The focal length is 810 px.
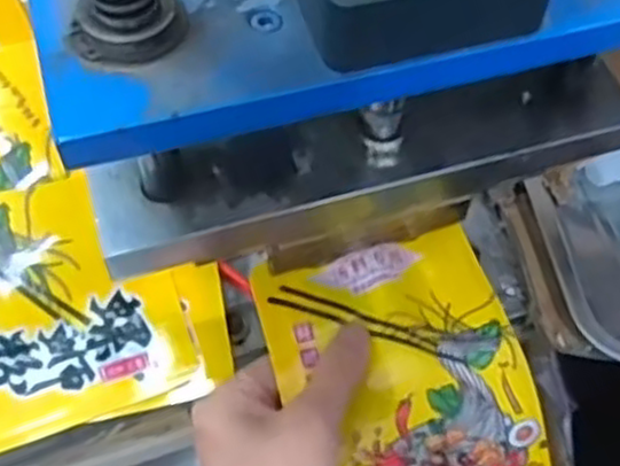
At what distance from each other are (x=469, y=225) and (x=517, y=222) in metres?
0.03

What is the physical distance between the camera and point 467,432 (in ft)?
1.23

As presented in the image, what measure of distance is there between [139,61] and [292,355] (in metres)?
0.18

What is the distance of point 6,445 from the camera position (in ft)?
1.27

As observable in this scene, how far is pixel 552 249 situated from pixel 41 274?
10.79 inches

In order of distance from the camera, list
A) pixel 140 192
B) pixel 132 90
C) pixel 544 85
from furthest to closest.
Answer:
pixel 544 85 > pixel 140 192 > pixel 132 90

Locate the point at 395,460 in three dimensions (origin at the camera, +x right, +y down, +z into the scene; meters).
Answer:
(0.039, 0.101, 0.367)

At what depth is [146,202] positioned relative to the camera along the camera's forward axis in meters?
0.32

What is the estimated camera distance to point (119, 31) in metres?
0.24

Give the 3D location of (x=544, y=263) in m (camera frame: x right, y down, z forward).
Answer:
(0.136, 0.017, 0.459)

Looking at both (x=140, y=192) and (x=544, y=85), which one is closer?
(x=140, y=192)

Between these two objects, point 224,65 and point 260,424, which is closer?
point 224,65

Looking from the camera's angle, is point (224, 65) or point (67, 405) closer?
point (224, 65)

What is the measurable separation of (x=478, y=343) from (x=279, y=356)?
9.4cm

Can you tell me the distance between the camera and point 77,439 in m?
0.40

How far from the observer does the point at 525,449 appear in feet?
1.25

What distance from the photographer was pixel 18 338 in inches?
15.86

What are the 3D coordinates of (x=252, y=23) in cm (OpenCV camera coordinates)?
(-1.8, -6.7, 25.4)

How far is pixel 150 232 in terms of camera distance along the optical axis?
31.2 cm

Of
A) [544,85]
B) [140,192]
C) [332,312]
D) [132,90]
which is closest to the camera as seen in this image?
[132,90]

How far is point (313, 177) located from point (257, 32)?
0.09 metres

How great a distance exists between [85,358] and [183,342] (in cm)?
4.7

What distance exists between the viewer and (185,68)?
0.793 ft
